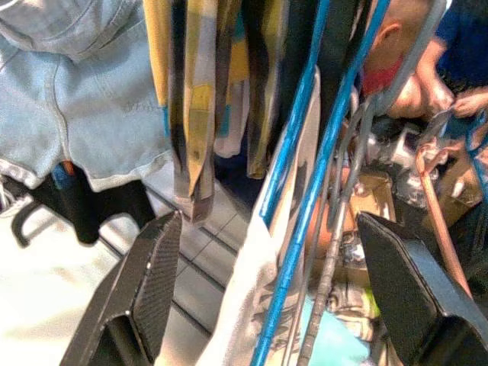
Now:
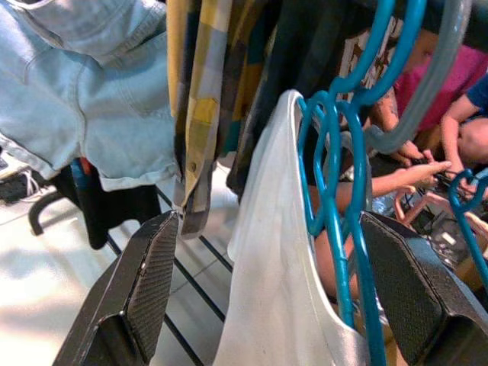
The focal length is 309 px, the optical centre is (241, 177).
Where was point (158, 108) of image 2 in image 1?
[140, 100]
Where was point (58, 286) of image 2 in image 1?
[55, 293]
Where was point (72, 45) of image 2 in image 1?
[45, 45]
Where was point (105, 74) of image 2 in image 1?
[81, 71]
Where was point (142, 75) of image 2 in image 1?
[119, 69]
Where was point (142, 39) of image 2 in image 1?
[115, 31]
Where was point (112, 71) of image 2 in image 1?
[87, 68]
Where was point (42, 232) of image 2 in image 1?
[28, 244]
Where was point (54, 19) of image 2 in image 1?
[24, 19]
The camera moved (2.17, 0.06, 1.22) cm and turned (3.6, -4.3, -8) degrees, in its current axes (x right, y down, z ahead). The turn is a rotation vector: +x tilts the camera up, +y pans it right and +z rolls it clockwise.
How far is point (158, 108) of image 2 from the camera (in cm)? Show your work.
Match in image 1: (140, 100)
Lens distortion: small
Corrected for the turn = (140, 100) rotated by (-3.6, 4.3, 8) degrees = (176, 110)
Disparity in x = 176 − 158 = 18 px
Pixels from centre = 176 − 241 = -65 px
Depth = (focal length × move right − pixels from centre × move ahead) ÷ disparity = (309 × 2.17 − (-65) × 1.22) ÷ 18 = (670.53 − (-79.3)) ÷ 18 = 749.83 ÷ 18 = 41.7 cm
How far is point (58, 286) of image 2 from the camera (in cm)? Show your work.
Match in image 1: (55, 293)
Lens distortion: small
Corrected for the turn = (55, 293) rotated by (-3.6, 4.3, 8) degrees = (66, 285)
Disparity in x = 66 − 58 = 8 px, too small to triangulate
Depth by eye ≈ 96.5 cm
